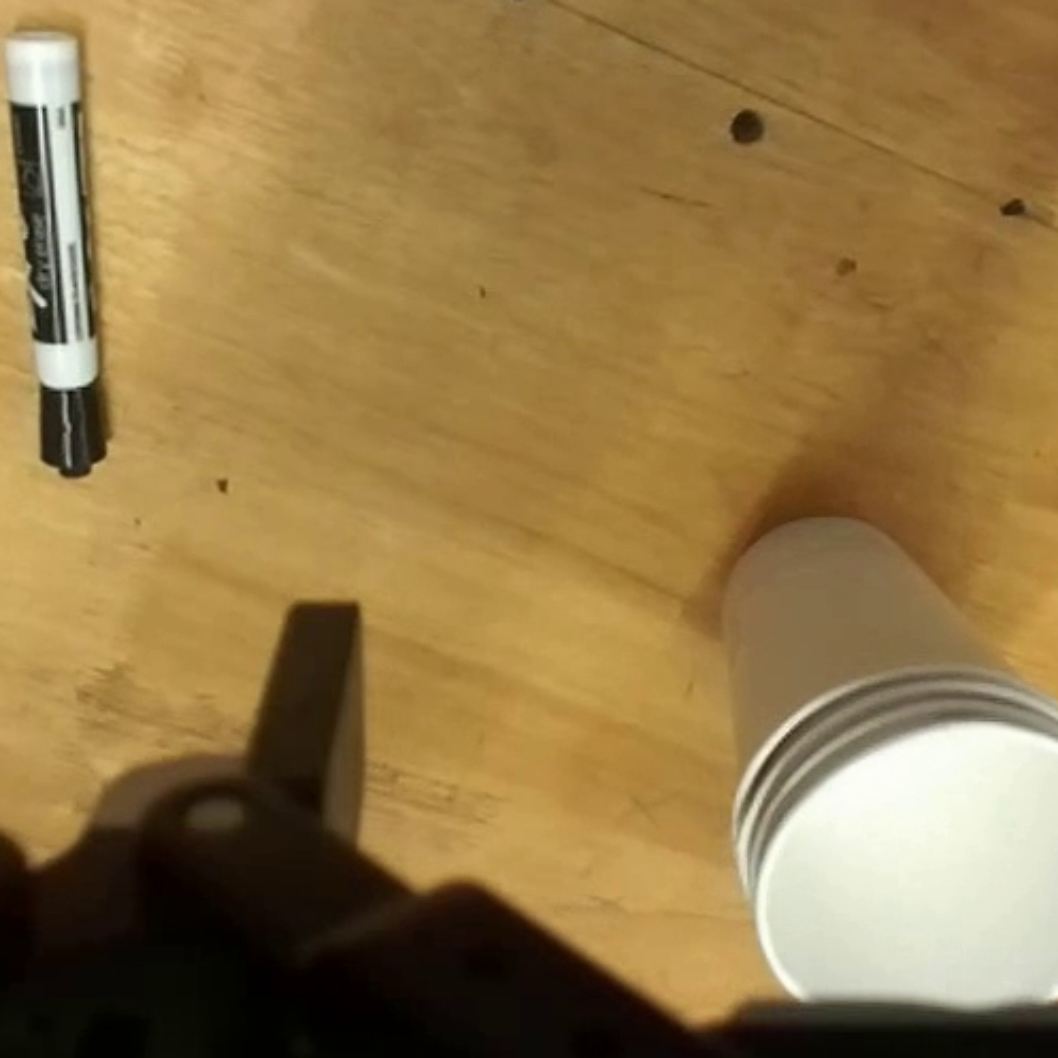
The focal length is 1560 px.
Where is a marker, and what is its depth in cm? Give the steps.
Pixel: (35, 50)
Edges: (40, 33), (71, 475)
Size in pixels = √((71 - 40)² + (475 - 33)²) = 443 px
Actual size ≈ 11.9 cm
Distance from the camera = focal length × actual size / size in pixels = 1560 × 11.9 / 443 = 41.9 cm
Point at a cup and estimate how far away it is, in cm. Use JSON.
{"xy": [935, 816], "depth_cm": 34.9}
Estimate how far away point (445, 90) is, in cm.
40.9
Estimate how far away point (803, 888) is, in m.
0.354
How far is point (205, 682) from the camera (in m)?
0.478
